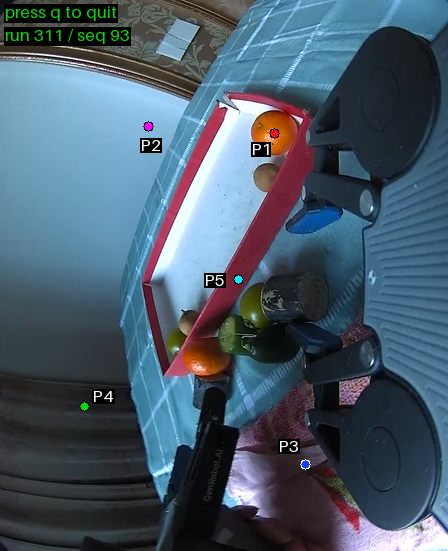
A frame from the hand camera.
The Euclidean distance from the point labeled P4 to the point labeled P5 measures 109cm.
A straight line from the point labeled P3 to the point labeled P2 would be 94cm long.
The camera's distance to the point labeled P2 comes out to 74cm.
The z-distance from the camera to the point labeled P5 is 23cm.
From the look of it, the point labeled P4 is 90cm from the camera.
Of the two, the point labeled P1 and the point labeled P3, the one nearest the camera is the point labeled P3.
